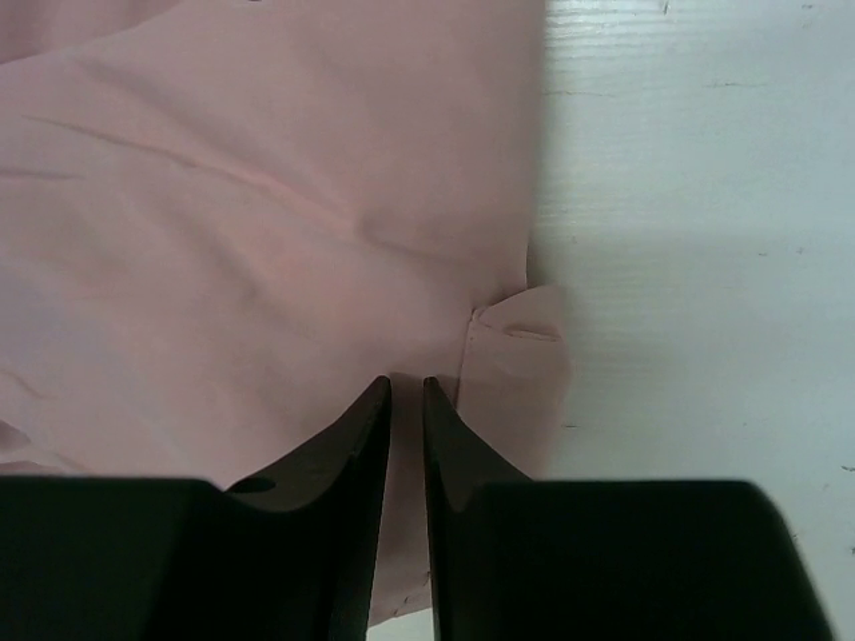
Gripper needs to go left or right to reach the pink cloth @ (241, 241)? Left
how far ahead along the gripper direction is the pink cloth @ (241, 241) 53 millimeters
